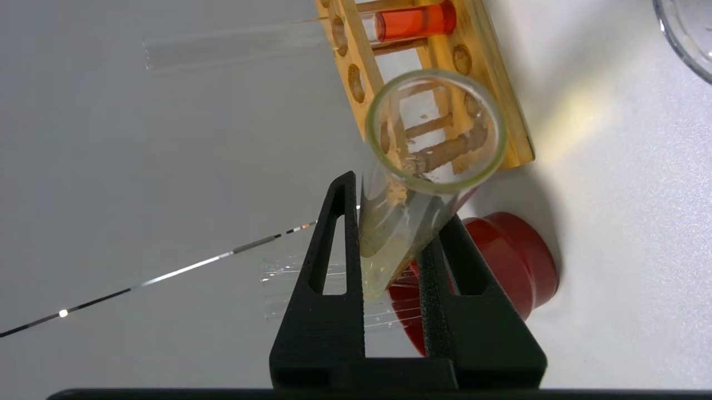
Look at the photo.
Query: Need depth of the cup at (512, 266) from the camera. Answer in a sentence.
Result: It's roughly 217 millimetres from the lens.
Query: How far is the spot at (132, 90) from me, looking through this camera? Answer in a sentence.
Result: It's 363 millimetres away.
